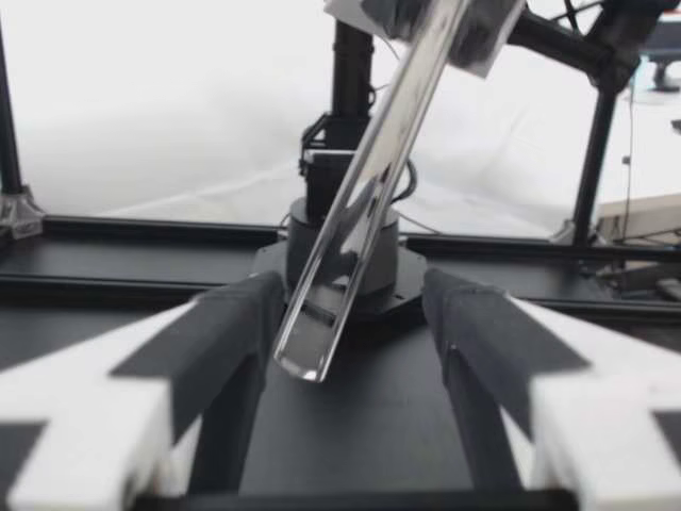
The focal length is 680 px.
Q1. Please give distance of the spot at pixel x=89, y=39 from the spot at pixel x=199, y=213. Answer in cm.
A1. Around 26.0 centimeters.

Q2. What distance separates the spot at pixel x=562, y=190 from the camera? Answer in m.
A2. Around 0.946 meters.

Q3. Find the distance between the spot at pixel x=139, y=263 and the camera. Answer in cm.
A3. Around 79.2 centimeters.

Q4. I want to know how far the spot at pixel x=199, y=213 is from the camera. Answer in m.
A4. Around 0.945 meters.

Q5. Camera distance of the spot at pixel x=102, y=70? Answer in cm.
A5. Around 87.5 centimeters.

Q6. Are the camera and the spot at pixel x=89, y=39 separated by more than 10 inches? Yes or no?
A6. Yes.

